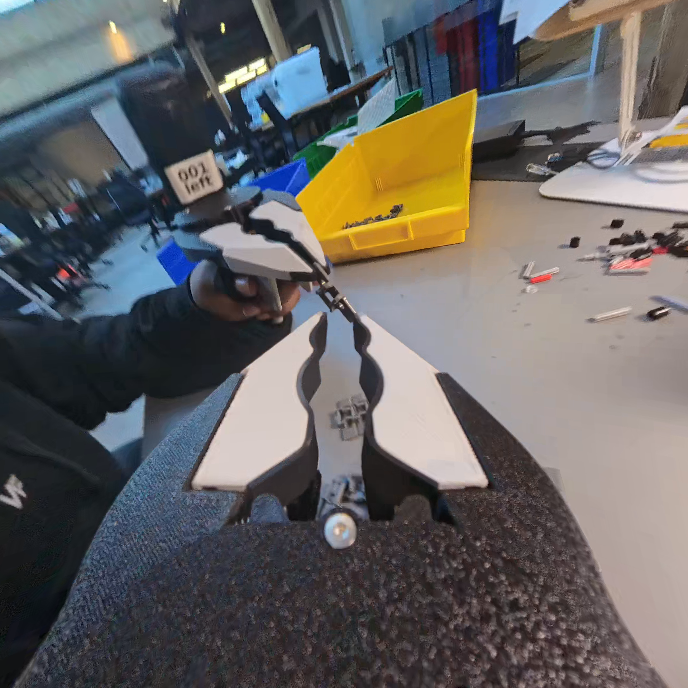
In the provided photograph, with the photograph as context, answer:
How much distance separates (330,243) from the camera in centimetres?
38.8

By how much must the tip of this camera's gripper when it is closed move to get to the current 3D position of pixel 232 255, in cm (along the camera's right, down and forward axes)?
(-6.8, -3.9, 2.3)

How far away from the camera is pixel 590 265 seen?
25.6 centimetres

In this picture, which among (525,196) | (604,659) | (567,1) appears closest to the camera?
(604,659)

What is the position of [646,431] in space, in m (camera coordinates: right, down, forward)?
(0.167, 0.048, 0.159)

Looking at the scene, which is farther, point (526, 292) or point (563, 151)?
point (563, 151)

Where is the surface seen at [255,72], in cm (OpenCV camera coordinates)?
(-146.4, -447.5, 476.5)

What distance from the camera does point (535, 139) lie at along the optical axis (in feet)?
1.617

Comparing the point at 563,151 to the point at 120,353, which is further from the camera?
the point at 563,151

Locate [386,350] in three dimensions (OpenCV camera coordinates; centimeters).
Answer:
(1.5, 0.2, 10.6)

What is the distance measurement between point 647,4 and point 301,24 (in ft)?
21.585

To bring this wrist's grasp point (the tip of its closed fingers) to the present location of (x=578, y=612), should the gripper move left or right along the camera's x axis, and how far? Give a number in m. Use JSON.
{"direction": "right", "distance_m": 0.037}

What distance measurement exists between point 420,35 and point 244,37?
9.136ft

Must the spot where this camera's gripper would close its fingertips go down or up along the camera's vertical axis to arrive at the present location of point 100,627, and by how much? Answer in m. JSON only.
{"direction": "down", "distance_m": 0.055}

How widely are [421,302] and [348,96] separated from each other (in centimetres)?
394.6

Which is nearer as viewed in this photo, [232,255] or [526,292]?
[232,255]

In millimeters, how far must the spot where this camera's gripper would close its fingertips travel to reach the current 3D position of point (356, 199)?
448

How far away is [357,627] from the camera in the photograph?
0.041 metres

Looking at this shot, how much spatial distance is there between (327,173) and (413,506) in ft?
1.609

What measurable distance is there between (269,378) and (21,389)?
35.0 cm

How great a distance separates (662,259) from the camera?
0.762 feet

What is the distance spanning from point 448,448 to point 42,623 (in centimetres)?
24.0

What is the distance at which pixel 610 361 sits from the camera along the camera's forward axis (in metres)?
0.192

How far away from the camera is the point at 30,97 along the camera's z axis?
3.957 meters

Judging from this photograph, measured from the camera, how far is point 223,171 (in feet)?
5.941

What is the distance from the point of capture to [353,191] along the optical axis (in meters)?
0.515

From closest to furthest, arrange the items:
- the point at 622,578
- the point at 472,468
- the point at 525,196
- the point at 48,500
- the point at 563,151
the point at 472,468, the point at 622,578, the point at 48,500, the point at 525,196, the point at 563,151
